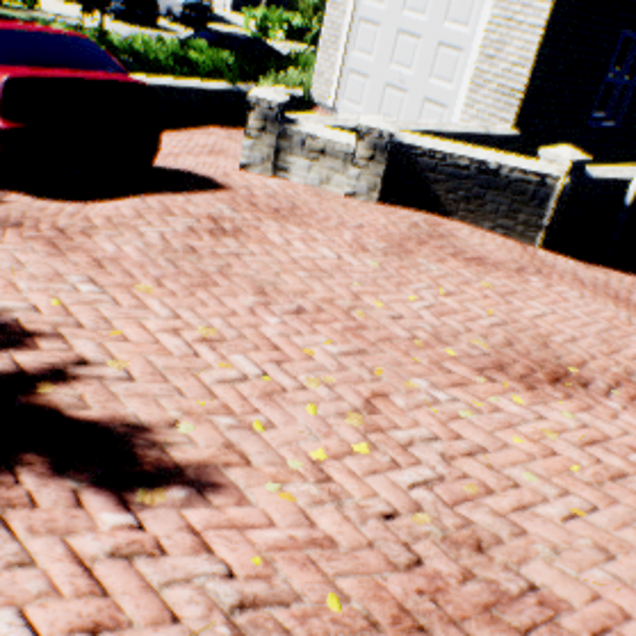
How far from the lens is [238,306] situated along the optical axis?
18.6 ft

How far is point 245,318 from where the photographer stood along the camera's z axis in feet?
18.1

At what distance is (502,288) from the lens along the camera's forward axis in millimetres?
7282

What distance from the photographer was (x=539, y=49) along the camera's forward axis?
1154 cm

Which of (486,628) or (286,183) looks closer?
(486,628)

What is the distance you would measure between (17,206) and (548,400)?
508 cm

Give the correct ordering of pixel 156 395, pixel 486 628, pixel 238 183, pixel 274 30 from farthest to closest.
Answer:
pixel 274 30 → pixel 238 183 → pixel 156 395 → pixel 486 628

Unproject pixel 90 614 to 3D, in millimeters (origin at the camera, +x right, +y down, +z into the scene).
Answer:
(-923, 1204, 2855)

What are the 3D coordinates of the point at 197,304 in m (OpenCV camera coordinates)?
(-0.92, -0.09, 5.56)

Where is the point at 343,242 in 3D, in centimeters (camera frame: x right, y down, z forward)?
(25, -73, 745)

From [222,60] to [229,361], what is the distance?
46.9 feet

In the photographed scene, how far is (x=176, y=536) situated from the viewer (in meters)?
3.33

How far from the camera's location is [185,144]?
11770 millimetres

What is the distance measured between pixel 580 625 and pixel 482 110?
10.4m

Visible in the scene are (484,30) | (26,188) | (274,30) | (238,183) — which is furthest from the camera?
(274,30)

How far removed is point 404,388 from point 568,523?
1.41 metres

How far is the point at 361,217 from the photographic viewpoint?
8.31m

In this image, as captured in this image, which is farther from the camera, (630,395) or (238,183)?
(238,183)

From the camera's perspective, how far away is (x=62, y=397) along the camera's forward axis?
415cm

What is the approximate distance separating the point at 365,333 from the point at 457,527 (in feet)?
7.02

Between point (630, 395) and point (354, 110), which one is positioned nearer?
point (630, 395)

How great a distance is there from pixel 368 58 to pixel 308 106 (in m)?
1.91

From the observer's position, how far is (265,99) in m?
8.73
